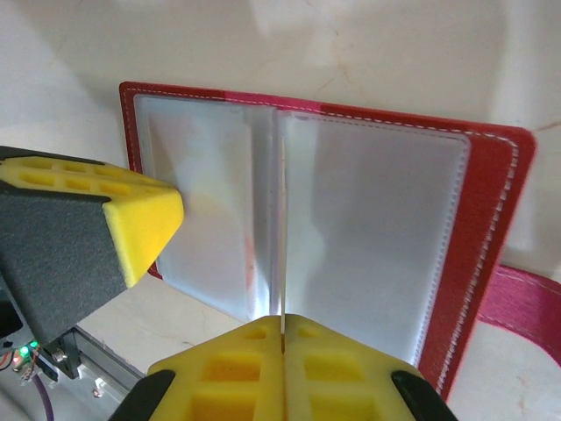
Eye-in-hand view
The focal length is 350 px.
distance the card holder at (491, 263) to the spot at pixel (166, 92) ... 13.4 centimetres
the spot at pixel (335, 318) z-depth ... 14.0 centimetres
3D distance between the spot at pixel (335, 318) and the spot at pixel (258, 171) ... 6.7 centimetres
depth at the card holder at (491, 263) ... 9.9 centimetres
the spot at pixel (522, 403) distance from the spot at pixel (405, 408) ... 9.0 centimetres
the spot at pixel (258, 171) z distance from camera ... 12.5 centimetres
